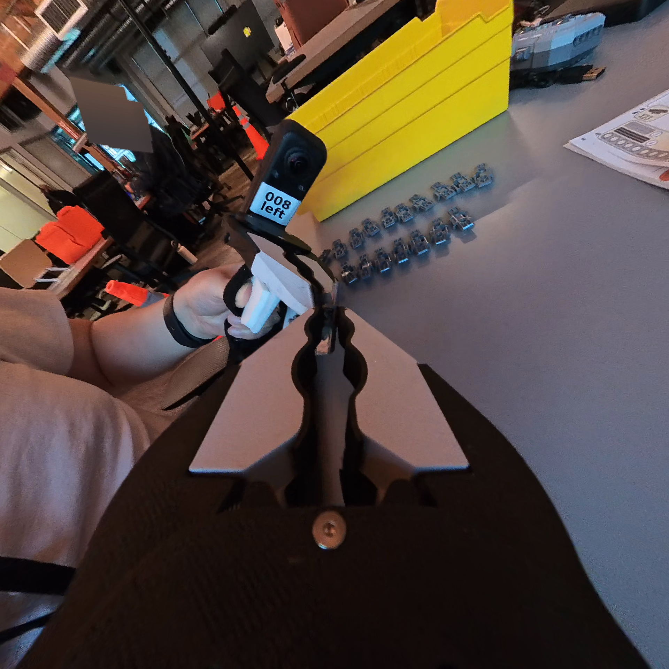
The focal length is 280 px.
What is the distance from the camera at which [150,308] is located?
0.331m

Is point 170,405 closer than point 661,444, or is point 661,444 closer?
point 661,444

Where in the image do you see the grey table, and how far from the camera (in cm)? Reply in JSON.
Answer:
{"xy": [543, 325], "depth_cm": 17.5}

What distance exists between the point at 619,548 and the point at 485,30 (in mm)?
420

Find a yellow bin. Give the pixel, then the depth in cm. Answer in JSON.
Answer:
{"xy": [416, 108], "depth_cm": 32.0}

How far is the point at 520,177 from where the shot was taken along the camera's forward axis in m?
0.260

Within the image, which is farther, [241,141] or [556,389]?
[241,141]

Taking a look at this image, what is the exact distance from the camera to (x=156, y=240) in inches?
89.50

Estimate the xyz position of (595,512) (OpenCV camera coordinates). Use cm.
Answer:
(11.1, 7.6, 12.0)

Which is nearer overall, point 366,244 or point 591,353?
point 591,353

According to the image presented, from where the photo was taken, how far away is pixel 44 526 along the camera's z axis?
19.6cm

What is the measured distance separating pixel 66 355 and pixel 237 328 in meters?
0.222

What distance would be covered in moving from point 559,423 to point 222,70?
2.087 metres

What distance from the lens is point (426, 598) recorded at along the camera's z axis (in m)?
0.042

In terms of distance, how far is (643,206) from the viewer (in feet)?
0.609

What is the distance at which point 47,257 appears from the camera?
222.1cm

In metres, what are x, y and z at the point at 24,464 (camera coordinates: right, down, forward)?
(-0.227, 0.096, 0.206)

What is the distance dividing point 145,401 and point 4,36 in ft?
23.054

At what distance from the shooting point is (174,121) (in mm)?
2824
